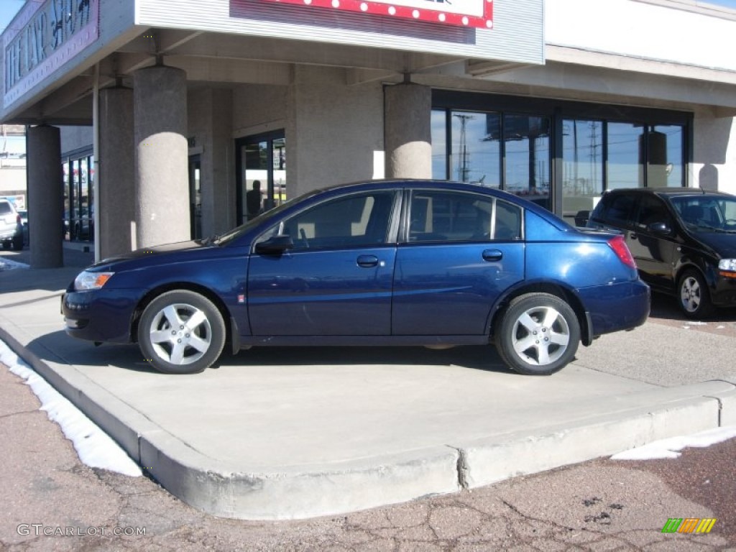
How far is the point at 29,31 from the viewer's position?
13.6 m

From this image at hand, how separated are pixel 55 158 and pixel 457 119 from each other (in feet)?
29.2

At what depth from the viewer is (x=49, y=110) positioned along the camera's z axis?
52.3 feet

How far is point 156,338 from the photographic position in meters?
6.59

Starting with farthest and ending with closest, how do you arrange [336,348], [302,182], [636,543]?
[302,182] > [336,348] > [636,543]

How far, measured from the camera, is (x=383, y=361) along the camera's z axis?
734 cm

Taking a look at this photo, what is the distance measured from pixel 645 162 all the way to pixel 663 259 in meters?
7.22

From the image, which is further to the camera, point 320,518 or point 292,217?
point 292,217

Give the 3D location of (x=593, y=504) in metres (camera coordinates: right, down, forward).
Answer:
(1.25, 1.27, 4.39)

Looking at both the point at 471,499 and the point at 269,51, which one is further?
the point at 269,51

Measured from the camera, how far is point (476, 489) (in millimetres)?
4598

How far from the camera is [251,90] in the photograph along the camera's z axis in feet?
45.6

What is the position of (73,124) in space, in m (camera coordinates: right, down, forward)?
(-6.91, -3.55, 18.56)

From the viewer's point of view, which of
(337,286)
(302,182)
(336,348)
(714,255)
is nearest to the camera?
(337,286)

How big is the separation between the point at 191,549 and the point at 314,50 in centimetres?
835

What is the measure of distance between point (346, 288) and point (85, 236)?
18396 mm

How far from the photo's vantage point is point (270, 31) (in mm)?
8898

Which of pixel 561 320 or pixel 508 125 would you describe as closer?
pixel 561 320

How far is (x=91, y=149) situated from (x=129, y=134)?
29.4 ft

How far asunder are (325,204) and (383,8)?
144 inches

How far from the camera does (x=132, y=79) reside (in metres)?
11.9

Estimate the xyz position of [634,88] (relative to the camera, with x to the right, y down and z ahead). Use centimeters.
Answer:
(509, -358, 1512)

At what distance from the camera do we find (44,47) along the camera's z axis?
1259 cm
